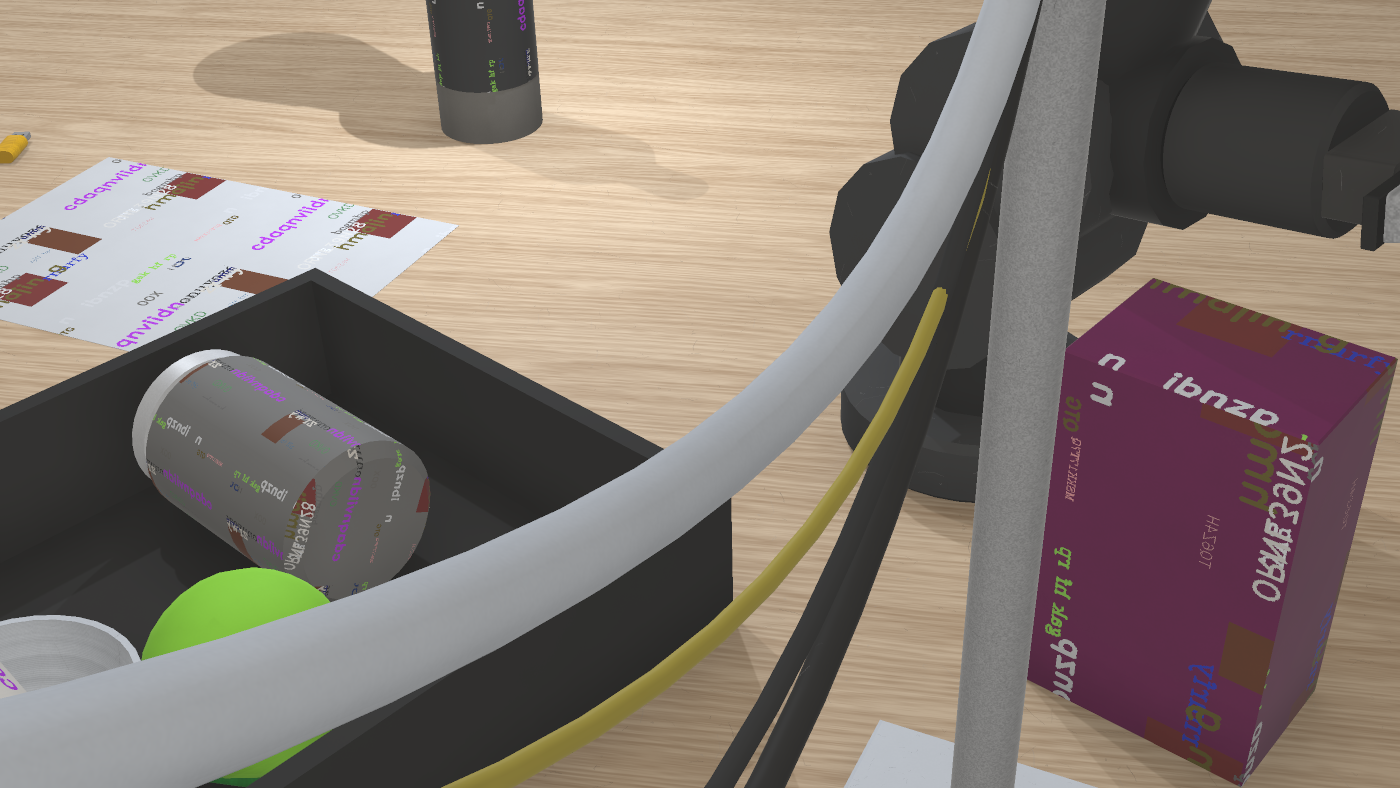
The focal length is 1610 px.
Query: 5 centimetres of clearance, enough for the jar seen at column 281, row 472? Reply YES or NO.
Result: NO
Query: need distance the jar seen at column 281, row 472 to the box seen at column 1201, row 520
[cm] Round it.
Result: Roughly 39 centimetres.
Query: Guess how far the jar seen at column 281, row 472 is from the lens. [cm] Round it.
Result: I'd say 71 centimetres.
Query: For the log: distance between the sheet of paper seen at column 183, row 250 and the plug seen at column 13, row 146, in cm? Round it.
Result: They're about 22 centimetres apart.
